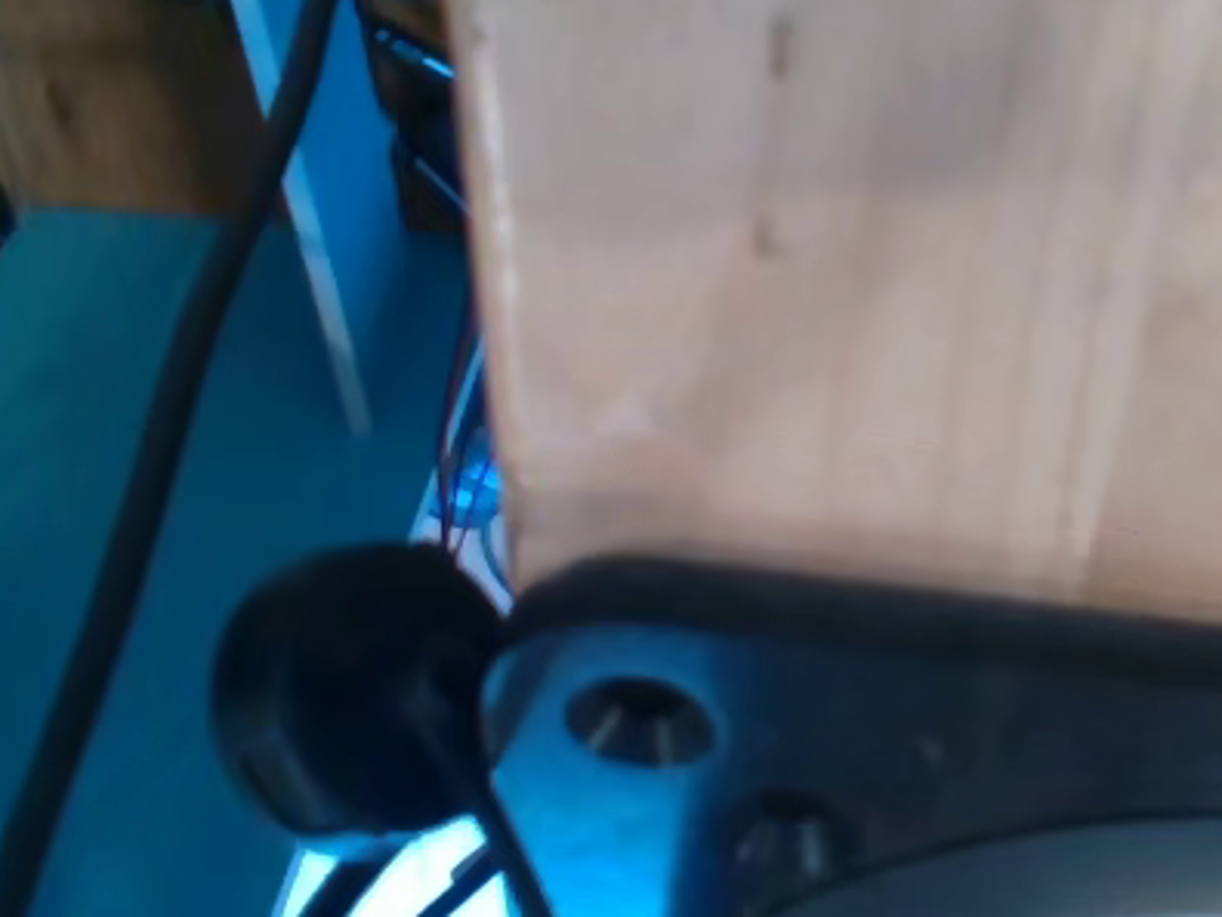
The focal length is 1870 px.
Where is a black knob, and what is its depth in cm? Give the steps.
Pixel: (344, 686)
Edges: (354, 544), (354, 835)
Size in the image = 835 - 544 = 291 px
True size ~ 2.5 cm
Depth = focal length * true size / size in the image = 1870 * 2.5 / 291 = 16.1 cm
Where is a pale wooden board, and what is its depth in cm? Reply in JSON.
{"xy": [1041, 103], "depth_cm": 11.2}
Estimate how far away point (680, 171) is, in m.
0.119
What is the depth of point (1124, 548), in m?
0.138
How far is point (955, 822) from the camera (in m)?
0.149
